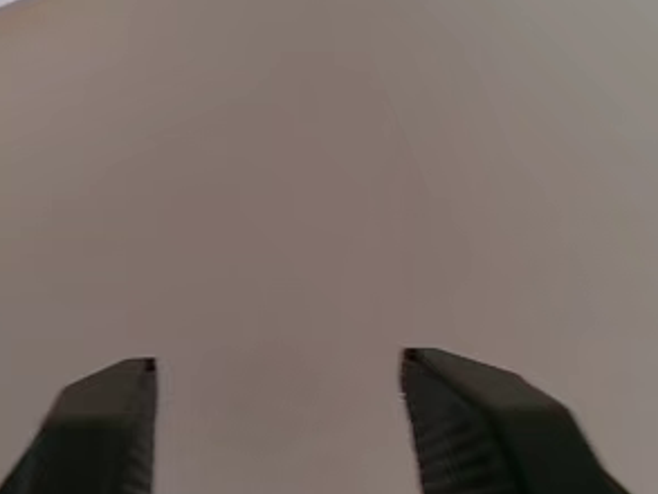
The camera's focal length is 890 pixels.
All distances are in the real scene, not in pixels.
point (126, 382) to point (490, 432) dist: 3.4cm.
depth reading for point (477, 465): 7.6cm.
distance point (488, 407) to point (86, 452): 3.4cm.
camera range to point (126, 382): 8.4cm.
point (450, 490) distance from lens: 8.3cm.
